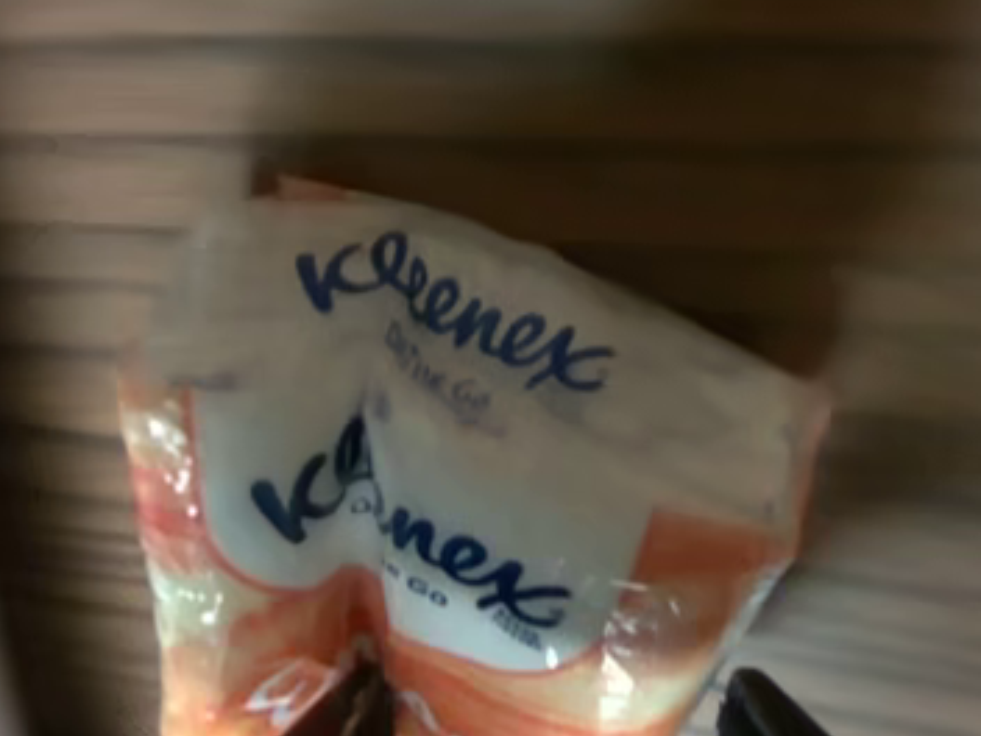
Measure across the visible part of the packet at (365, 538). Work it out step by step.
True span ≈ 5.3 cm
Endpoints: (135, 483), (742, 628)
Span in the image = √((742 − 135)² + (628 − 483)²) = 624 px
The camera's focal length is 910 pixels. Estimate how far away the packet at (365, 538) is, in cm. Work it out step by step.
Depth = focal length × true span / span in the image = 910 × 5.3 / 624 = 7.7 cm
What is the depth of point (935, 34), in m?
0.063
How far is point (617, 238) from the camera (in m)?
0.075
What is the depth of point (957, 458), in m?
0.083
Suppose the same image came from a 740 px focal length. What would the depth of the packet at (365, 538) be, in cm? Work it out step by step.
Depth = focal length × true span / span in the image = 740 × 5.3 / 624 = 6.3 cm
